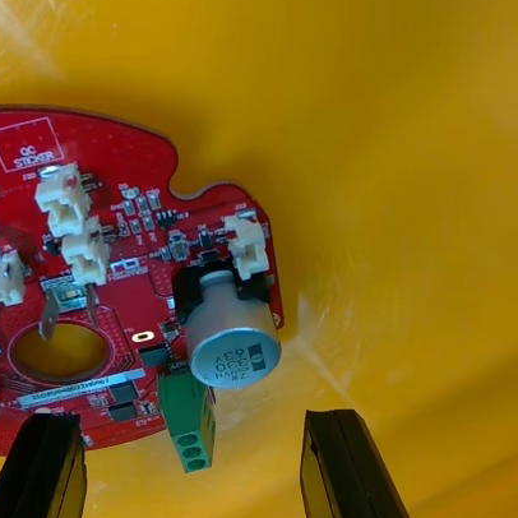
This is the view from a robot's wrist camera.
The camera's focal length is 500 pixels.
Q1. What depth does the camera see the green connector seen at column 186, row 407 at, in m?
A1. I'd estimate 0.104 m.

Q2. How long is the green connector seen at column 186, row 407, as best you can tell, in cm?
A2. 2.1 cm, roughly.

